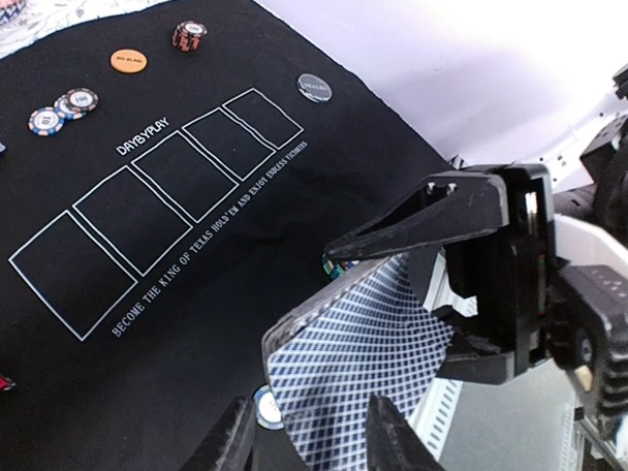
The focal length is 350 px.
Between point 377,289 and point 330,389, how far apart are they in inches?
1.71

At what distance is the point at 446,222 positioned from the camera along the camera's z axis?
0.132 metres

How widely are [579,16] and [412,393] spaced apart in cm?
69.3

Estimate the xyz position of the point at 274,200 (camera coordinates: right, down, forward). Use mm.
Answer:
(-44, -38, 385)

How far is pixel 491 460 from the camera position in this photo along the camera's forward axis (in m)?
0.360

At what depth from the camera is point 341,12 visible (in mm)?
633

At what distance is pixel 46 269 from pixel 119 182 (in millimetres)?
110

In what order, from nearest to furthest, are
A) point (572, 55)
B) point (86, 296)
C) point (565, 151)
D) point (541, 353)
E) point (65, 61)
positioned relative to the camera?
1. point (541, 353)
2. point (86, 296)
3. point (65, 61)
4. point (565, 151)
5. point (572, 55)

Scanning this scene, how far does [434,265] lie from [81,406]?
1.446 feet

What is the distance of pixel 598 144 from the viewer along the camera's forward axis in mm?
181

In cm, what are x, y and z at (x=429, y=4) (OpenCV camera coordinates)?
(22.0, -43.8, 54.6)

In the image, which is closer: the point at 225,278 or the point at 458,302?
the point at 225,278

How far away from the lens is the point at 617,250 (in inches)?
3.71

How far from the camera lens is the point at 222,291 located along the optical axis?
1.002 feet

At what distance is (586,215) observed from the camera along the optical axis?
148 mm

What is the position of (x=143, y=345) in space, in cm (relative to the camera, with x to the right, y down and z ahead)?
(-13.5, 8.7, 24.7)

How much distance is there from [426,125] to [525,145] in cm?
21.8

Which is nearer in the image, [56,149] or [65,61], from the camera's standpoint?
[56,149]

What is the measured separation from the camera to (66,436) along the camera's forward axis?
18.2cm

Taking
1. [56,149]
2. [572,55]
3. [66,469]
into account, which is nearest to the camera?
[66,469]

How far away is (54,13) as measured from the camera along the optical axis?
13.57 inches

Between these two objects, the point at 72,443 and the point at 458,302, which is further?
the point at 458,302

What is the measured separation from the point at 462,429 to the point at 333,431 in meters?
0.363
